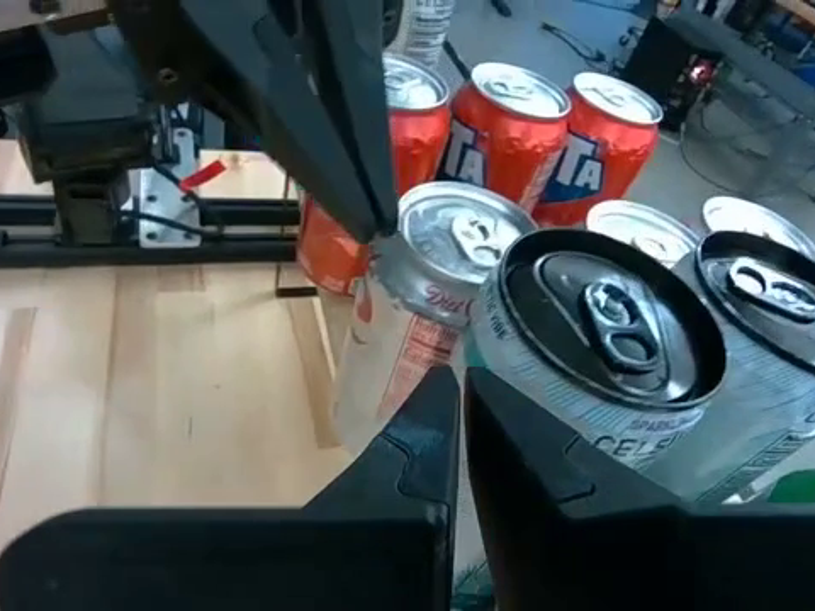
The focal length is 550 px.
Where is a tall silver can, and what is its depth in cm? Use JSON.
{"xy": [814, 355], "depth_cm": 12.9}
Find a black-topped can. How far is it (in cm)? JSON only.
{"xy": [595, 331], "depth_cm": 11.4}
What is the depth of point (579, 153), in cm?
30.5
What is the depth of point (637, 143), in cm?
30.2
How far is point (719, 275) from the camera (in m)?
0.142
